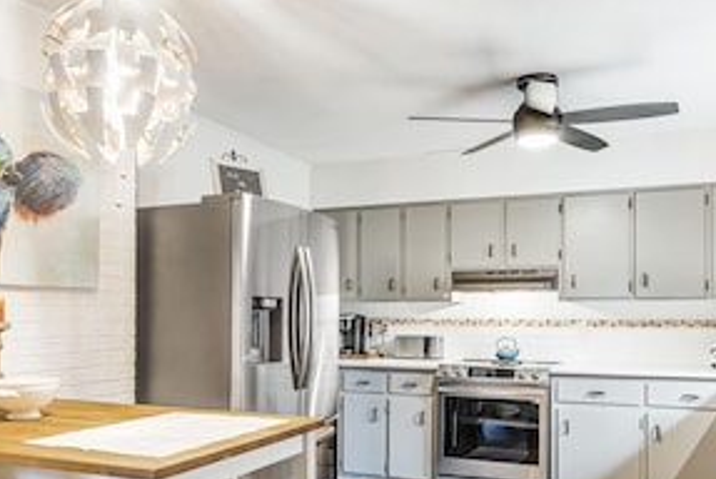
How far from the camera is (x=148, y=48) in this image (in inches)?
76.6

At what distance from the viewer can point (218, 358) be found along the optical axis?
3.22 metres

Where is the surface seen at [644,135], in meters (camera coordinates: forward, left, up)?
(4.65, -1.98, 0.69)

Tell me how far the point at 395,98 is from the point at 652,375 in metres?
2.32

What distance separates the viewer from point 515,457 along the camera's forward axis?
432 cm

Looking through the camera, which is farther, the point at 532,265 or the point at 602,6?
the point at 532,265

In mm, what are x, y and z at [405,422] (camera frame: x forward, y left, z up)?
(4671, -349, -1321)

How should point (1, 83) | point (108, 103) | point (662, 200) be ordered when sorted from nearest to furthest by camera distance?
1. point (108, 103)
2. point (1, 83)
3. point (662, 200)

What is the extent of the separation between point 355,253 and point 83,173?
269cm

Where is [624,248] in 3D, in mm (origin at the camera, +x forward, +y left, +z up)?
(4631, -1875, -78)

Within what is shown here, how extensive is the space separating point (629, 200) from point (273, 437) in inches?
142

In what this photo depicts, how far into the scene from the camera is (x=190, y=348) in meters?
3.29

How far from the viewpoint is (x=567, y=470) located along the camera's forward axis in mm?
4179

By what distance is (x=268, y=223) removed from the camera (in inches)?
136

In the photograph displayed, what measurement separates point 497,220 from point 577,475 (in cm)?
193

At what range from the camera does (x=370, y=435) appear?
188 inches

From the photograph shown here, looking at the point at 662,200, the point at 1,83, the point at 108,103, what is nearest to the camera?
the point at 108,103

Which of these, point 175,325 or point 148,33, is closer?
point 148,33

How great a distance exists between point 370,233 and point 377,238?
80 mm

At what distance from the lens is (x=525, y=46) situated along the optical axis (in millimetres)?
3236

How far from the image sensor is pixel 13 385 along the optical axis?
2264 mm

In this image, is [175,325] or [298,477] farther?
[175,325]

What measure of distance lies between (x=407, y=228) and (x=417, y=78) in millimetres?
1823
